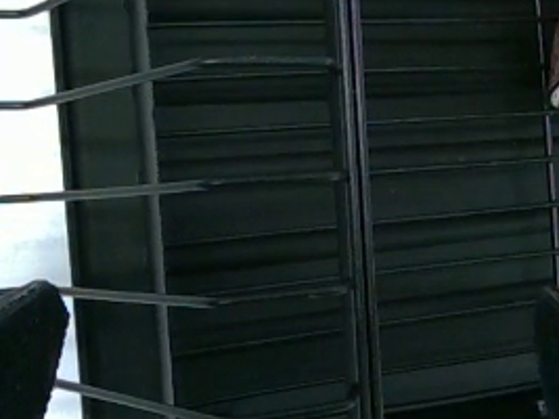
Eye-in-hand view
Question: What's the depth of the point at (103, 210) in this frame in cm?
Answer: 28.6 cm

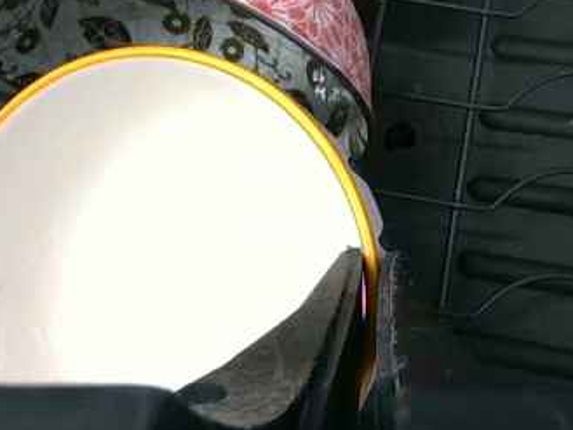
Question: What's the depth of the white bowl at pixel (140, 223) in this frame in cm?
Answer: 18.2 cm

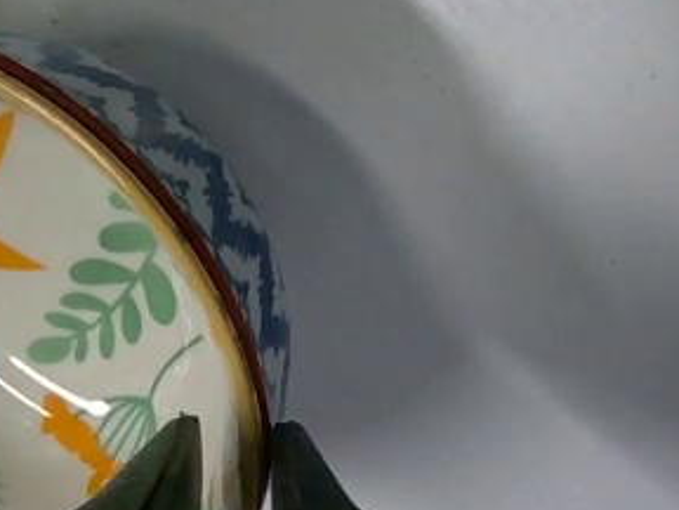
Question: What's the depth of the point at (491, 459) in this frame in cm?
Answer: 19.5 cm

